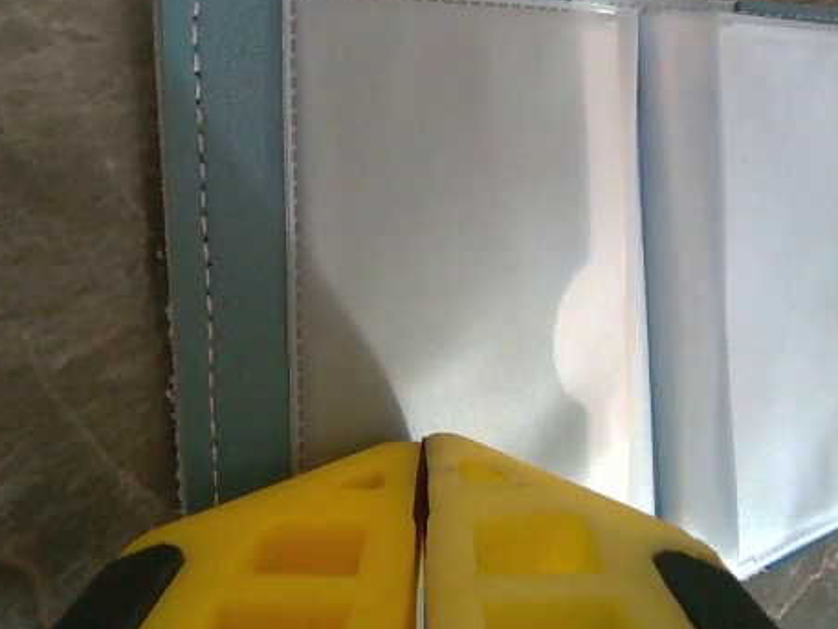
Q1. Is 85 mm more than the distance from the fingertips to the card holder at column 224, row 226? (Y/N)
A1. Y

